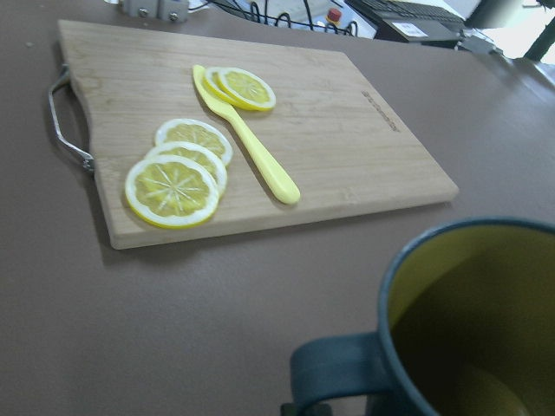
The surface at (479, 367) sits 167mm from the camera.
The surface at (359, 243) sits 326mm from the camera.
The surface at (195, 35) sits 417mm from the camera.
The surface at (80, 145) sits 288mm from the camera.
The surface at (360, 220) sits 344mm from the camera.
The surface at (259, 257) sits 281mm from the camera.
